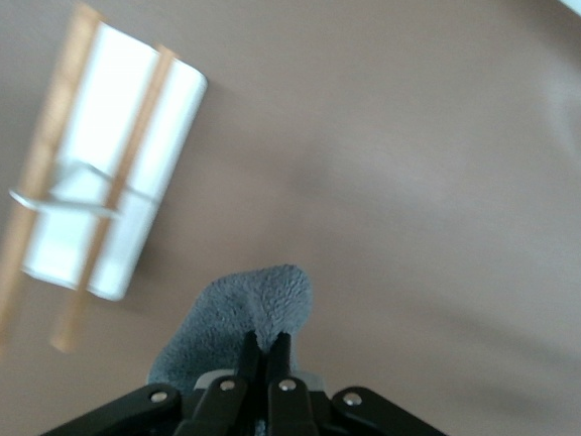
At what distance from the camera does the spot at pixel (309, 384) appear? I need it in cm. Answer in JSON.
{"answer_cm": 12.8}
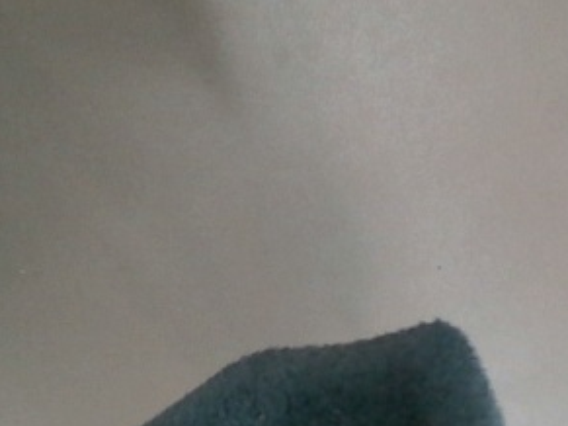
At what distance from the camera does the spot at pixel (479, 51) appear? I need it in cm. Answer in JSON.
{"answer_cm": 37.9}
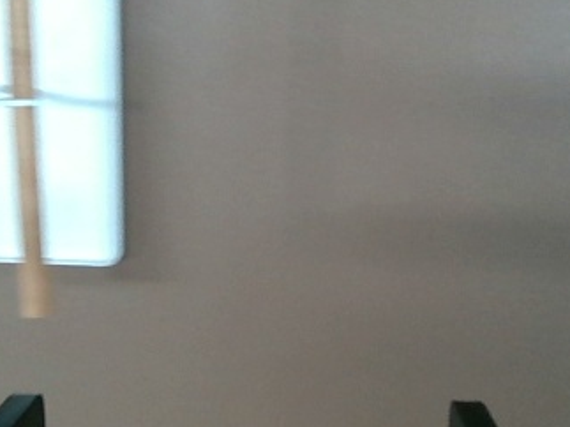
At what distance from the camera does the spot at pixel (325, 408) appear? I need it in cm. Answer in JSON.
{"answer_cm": 50.6}
